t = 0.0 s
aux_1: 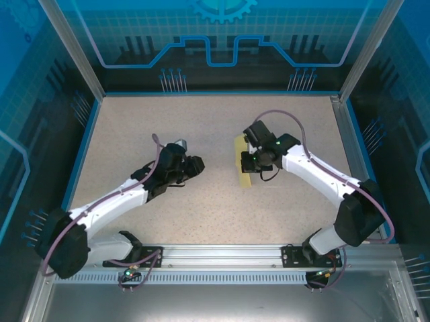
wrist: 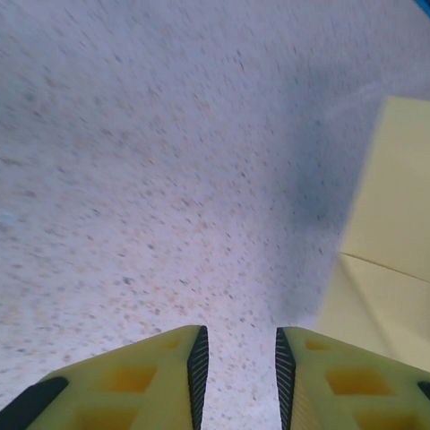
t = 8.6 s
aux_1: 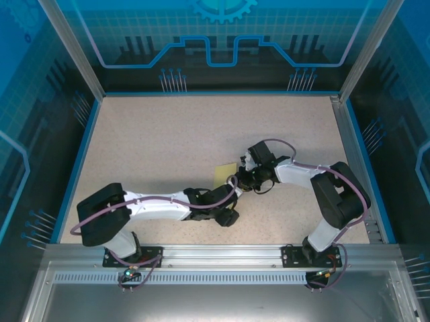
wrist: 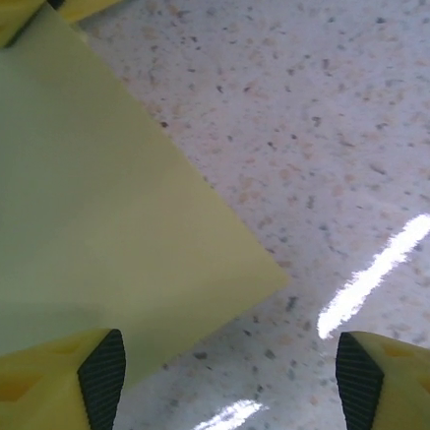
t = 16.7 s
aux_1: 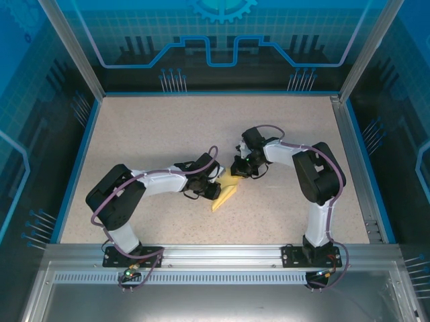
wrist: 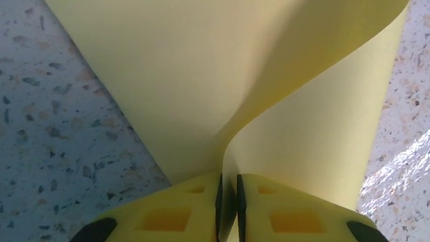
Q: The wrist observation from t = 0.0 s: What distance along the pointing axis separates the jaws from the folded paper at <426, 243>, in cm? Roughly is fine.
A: 11 centimetres
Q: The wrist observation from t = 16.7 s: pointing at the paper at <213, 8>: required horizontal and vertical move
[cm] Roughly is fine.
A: 1 centimetre to the left and 5 centimetres up
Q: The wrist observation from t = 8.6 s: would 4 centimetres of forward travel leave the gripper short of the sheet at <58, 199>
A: nope
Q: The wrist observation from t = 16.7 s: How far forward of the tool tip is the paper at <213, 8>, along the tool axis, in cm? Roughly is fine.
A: 2 centimetres
